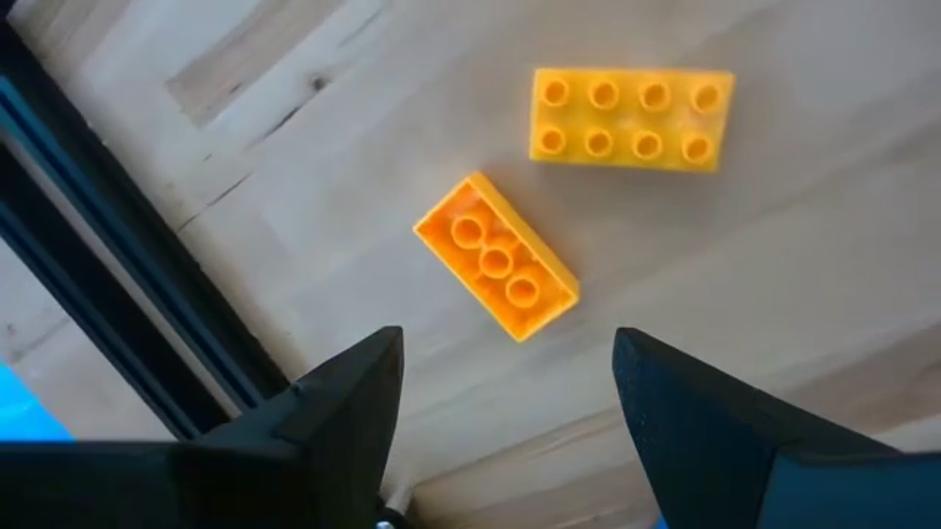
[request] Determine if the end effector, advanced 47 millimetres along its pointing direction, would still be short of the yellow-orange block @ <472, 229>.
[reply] yes
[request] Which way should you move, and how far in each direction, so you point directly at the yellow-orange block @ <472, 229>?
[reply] left: 11 millimetres / up: 5 millimetres
